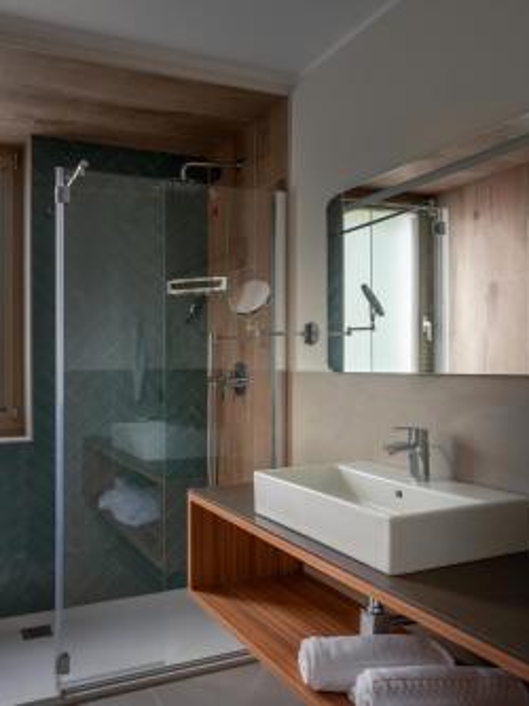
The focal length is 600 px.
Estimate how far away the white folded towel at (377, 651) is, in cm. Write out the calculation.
Opposite edges: (297, 667), (454, 660)
Physical size ≈ 37.6 cm
Size in the image = √((454 - 297)² + (667 - 660)²) = 157 px
Depth = focal length · physical size / size in the image = 600 · 37.6 / 157 = 143.7 cm
